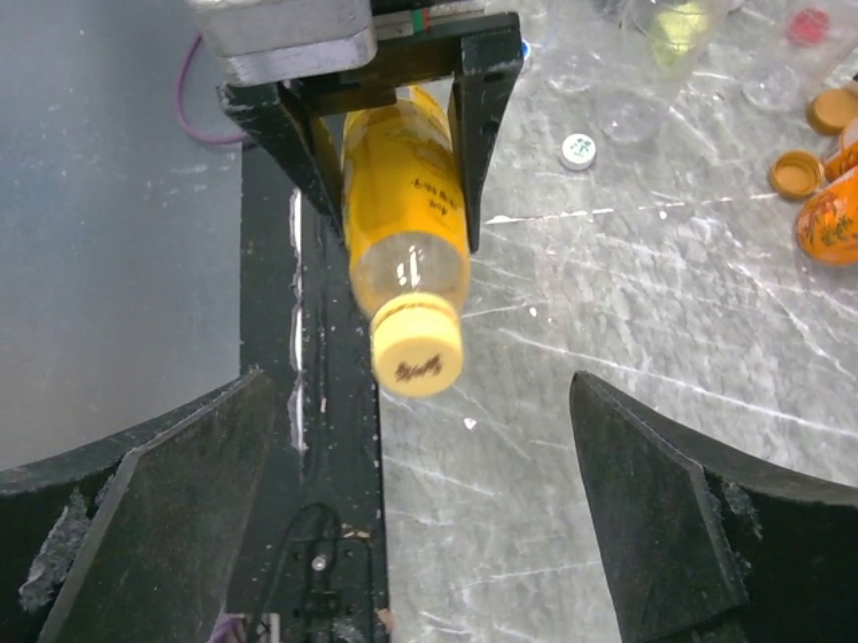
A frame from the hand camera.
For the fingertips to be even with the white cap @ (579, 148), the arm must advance 33.2 centimetres.
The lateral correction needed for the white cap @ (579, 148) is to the right.
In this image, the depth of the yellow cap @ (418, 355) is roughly 16.8 centimetres.
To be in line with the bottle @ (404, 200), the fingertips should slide 0.9 centimetres left.
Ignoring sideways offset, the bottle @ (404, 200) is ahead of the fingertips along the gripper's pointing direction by 8.7 centimetres.
